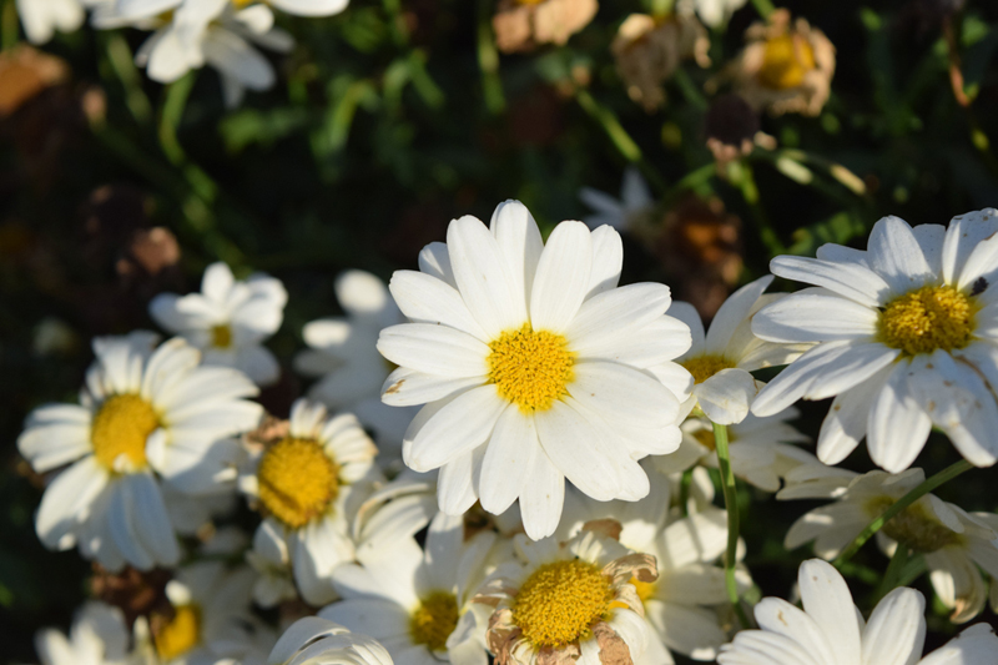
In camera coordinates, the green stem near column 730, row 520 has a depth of 17 centimeters.
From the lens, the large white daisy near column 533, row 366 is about 17 centimeters away.
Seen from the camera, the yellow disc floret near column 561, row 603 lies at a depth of 17 centimeters.
